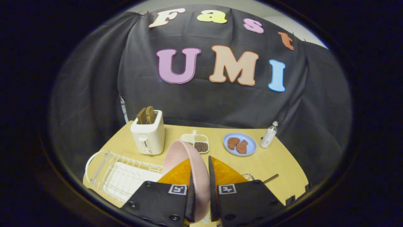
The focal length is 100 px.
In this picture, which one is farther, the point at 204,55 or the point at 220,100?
the point at 220,100

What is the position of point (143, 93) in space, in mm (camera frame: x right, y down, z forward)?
(-491, -221, 701)

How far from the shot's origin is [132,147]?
451 mm

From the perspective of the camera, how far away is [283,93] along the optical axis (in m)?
0.662

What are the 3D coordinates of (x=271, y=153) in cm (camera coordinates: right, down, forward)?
(41.1, 24.9, 49.9)

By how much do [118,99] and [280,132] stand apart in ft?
4.983

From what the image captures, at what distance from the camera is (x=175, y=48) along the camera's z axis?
56.3 cm

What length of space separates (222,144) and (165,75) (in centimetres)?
66.0

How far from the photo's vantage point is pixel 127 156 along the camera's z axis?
1.257 ft

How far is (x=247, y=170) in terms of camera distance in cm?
39.3

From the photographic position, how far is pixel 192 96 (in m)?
0.740

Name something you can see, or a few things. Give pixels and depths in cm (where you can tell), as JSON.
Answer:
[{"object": "cloth wall", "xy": [94, 94]}, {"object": "white wire dish rack", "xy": [116, 176]}, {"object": "blue dish", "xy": [240, 144], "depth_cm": 54.8}, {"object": "cream toaster", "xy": [148, 135], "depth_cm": 38.1}, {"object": "wooden table", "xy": [277, 164], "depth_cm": 41.1}, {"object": "round pink plate", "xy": [184, 154]}]

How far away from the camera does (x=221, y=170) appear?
0.334ft

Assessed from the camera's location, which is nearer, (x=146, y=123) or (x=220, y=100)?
(x=146, y=123)

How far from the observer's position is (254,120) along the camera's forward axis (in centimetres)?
80.0

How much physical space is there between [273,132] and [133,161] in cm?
75.6

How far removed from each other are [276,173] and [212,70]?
820mm

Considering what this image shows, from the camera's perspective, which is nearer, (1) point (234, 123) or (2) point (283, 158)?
(2) point (283, 158)
